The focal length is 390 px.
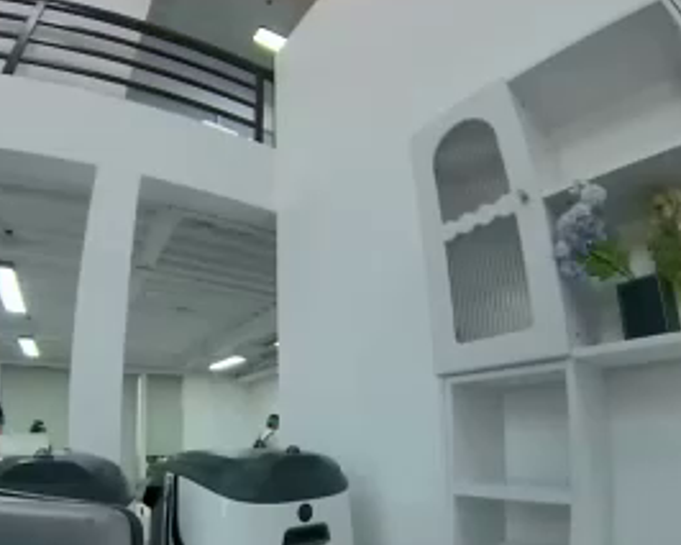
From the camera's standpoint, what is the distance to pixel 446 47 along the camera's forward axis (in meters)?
1.46

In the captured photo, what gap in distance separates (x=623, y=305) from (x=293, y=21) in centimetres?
399.0

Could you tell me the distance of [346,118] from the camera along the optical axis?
1.90 meters

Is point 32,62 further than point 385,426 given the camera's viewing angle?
Yes

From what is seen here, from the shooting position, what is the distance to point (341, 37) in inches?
83.44

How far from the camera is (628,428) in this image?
727 millimetres

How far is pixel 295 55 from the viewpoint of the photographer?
2.56 meters

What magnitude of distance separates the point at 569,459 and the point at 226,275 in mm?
3147

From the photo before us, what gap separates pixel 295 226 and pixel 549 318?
154.5cm

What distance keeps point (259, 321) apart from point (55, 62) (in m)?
3.24

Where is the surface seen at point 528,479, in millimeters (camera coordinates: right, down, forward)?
(496, 497, 853)

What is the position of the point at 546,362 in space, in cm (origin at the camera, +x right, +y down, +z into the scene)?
(39.6, 15.4, 69.5)

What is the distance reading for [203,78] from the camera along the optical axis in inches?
100.34

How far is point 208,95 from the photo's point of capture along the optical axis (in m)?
2.51

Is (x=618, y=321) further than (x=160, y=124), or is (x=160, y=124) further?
(x=160, y=124)

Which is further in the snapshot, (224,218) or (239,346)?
(239,346)

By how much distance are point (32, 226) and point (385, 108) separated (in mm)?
2457

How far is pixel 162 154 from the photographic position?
74.79 inches

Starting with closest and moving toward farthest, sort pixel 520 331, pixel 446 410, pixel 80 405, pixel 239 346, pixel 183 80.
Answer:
pixel 520 331
pixel 446 410
pixel 80 405
pixel 183 80
pixel 239 346

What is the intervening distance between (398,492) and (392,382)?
379 millimetres

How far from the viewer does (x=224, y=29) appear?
3407 mm

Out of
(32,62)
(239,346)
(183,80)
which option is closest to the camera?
(32,62)

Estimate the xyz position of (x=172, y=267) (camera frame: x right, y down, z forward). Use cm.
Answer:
(-144.2, -8.7, 321.4)
